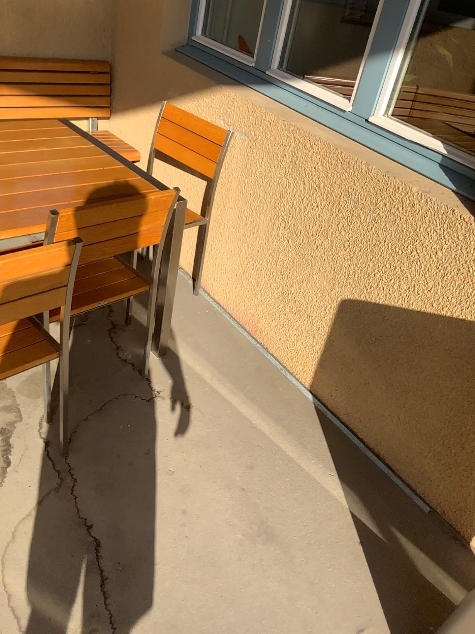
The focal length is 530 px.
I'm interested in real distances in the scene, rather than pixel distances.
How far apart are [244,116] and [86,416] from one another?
1.39 metres

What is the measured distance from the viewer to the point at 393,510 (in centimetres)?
188

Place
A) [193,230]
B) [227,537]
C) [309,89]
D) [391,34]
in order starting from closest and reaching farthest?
[227,537] → [391,34] → [309,89] → [193,230]

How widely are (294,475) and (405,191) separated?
1.06m

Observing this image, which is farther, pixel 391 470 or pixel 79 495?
pixel 391 470

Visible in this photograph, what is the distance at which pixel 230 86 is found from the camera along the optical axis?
2.32 metres

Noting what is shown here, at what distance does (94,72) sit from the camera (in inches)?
118

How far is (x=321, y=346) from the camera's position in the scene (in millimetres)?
2195

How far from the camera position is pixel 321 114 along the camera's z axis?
2.07 m

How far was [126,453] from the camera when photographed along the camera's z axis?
6.09 ft

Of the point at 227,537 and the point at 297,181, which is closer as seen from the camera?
the point at 227,537

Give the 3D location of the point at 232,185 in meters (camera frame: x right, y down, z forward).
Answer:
(-0.03, -0.60, 2.43)

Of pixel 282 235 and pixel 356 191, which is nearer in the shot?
pixel 356 191

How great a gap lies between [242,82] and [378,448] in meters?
1.68

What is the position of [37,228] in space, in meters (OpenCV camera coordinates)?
(-0.57, -0.25, 1.50)

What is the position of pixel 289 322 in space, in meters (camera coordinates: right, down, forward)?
(0.23, 0.03, 2.33)

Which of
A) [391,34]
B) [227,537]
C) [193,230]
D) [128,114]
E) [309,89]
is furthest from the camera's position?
[128,114]

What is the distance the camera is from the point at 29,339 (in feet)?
5.14

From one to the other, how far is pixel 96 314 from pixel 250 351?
0.73 metres

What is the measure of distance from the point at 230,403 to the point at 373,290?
741 millimetres

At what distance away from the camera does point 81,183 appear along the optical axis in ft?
6.07

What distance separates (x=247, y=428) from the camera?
2.07 m

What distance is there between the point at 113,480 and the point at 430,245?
1287 mm
